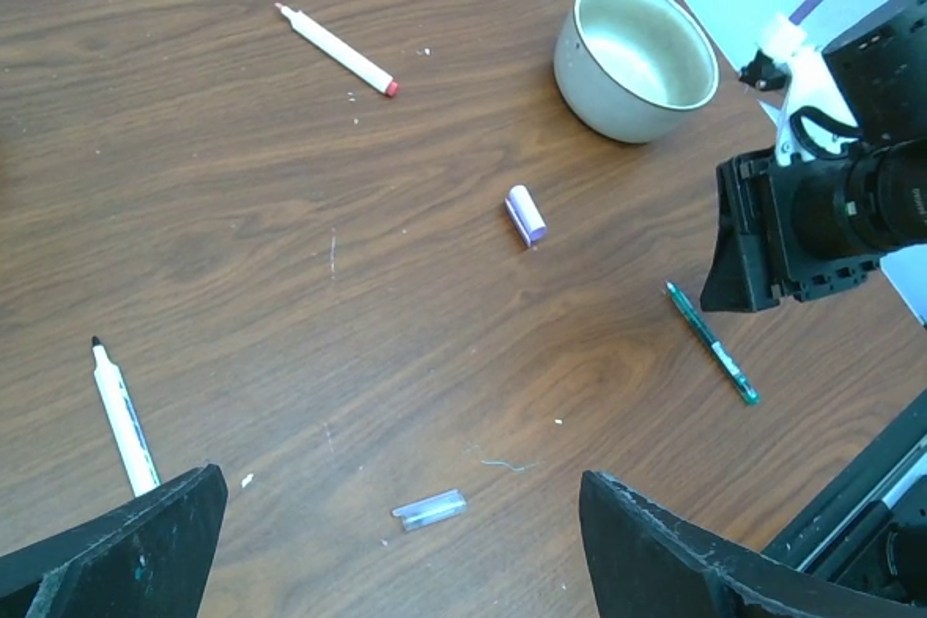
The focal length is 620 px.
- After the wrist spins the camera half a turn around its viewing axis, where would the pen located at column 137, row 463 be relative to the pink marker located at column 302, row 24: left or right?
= right
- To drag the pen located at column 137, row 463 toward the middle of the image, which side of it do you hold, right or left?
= right
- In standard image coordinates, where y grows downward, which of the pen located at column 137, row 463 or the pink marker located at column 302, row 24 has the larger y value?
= the pen
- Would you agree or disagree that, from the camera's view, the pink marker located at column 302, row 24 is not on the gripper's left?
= disagree
